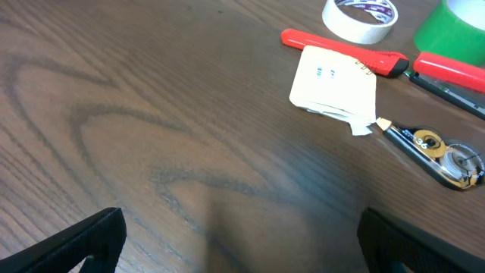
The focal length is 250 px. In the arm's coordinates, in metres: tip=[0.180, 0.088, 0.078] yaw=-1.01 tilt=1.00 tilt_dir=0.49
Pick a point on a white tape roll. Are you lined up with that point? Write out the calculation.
White tape roll: pixel (361, 32)
Where the gripper would land, going straight down: (227, 255)
Offset right in the image ≈ 0.153 m
Offset up in the image ≈ 0.243 m
Image right, in the arm's axes = (cos(yaw), sin(yaw)) = (cos(-1.01), sin(-1.01)) = (0.532, -0.847)
Image up, in the arm's axes = (-sin(yaw), cos(yaw)) = (0.847, 0.532)
Move = offset right × image right + offset up × image up = 0.153 × (0.532, -0.847) + 0.243 × (0.847, 0.532) = (0.287, 0.000) m
Goal = tip + move = (0.180, 0.088) + (0.287, 0.000) = (0.467, 0.088) m
Distance to move = √(0.287² + 0.000²) = 0.287 m
Lined up (within 0.02 m)? 0.287 ≥ 0.02, so no
